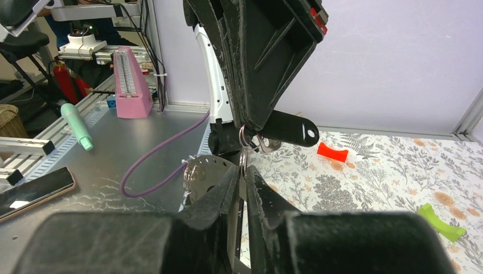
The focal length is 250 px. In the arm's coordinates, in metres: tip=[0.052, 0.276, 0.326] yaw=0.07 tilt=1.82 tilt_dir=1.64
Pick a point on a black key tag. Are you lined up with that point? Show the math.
Black key tag: pixel (290, 128)
Spot straight below the gripper: below the picture
Error right in the picture: about 0.032 m
Error up in the picture: about 0.028 m
Picture right, in the arm's axes = (cos(yaw), sin(yaw)) = (cos(0.07), sin(0.07)) = (0.998, 0.070)
Picture up, in the arm's axes = (-sin(yaw), cos(yaw)) = (-0.070, 0.998)
Move = error right * picture right + error up * picture up = 0.032 * (0.998, 0.070) + 0.028 * (-0.070, 0.998) = (0.030, 0.030) m
Target = tip + move = (0.052, 0.276) + (0.030, 0.030) = (0.082, 0.306) m
Length of the move = sqrt(0.030^2 + 0.030^2) = 0.042 m
Lined up (within 0.02 m)? 0.042 >= 0.02, so no
